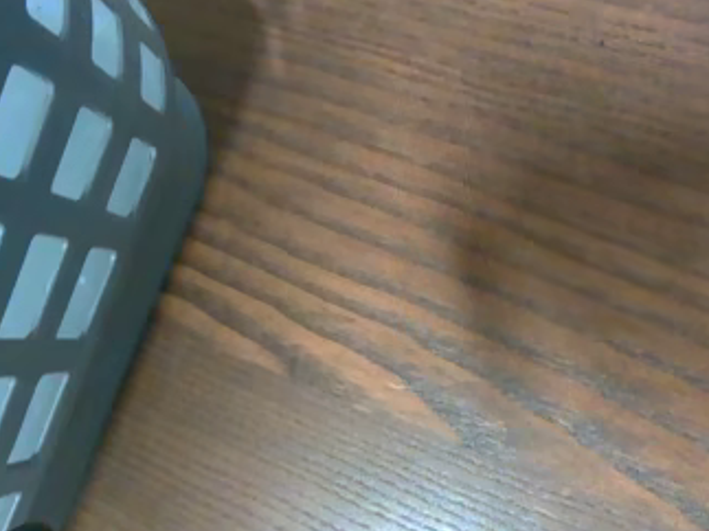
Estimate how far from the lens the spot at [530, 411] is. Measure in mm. 204 millimetres
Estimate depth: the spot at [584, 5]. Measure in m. 0.22 metres
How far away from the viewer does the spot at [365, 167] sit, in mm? 230 millimetres
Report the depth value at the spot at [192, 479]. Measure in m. 0.23 metres
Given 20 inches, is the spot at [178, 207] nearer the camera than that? yes
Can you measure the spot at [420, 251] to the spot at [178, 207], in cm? 8 centimetres
